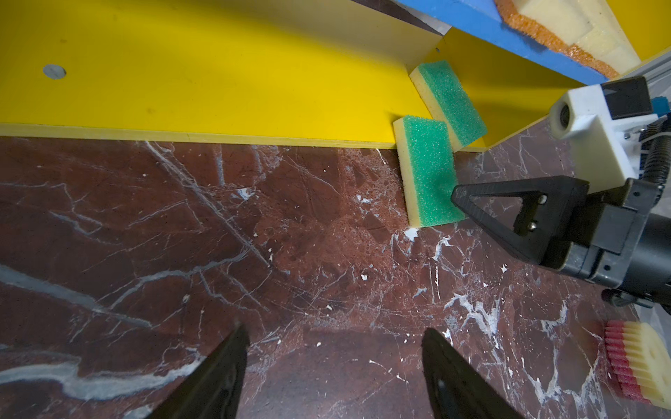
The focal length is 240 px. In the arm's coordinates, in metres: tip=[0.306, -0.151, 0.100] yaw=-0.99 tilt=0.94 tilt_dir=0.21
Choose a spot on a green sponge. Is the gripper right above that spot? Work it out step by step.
Green sponge: at (423, 137)
Going straight down, the gripper lands at: (275, 329)
Error right in the picture ~ 0.140 m
Error up in the picture ~ 0.180 m
Picture right, in the arm's axes = (cos(yaw), sin(yaw)) = (cos(-0.99), sin(-0.99)) = (0.549, -0.836)
Picture up, in the arm's axes = (-sin(yaw), cos(yaw)) = (0.836, 0.549)
Move = error right * picture right + error up * picture up = 0.140 * (0.549, -0.836) + 0.180 * (0.836, 0.549) = (0.227, -0.018) m
Goal = tip + move = (0.306, -0.151) + (0.227, -0.018) = (0.533, -0.169) m
Length of the move = sqrt(0.227**2 + (-0.018)**2) = 0.228 m
Lined up (within 0.02 m)? 0.228 >= 0.02, so no
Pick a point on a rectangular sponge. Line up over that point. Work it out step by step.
Rectangular sponge: at (444, 95)
Going straight down, the gripper lands at: (275, 329)
Error right in the picture ~ 0.187 m
Error up in the picture ~ 0.255 m
Picture right, in the arm's axes = (cos(yaw), sin(yaw)) = (cos(-0.99), sin(-0.99)) = (0.549, -0.836)
Picture up, in the arm's axes = (-sin(yaw), cos(yaw)) = (0.836, 0.549)
Move = error right * picture right + error up * picture up = 0.187 * (0.549, -0.836) + 0.255 * (0.836, 0.549) = (0.316, -0.016) m
Goal = tip + move = (0.306, -0.151) + (0.316, -0.016) = (0.622, -0.167) m
Length of the move = sqrt(0.316**2 + (-0.016)**2) = 0.316 m
Lined up already (within 0.02 m)? 0.316 >= 0.02, so no
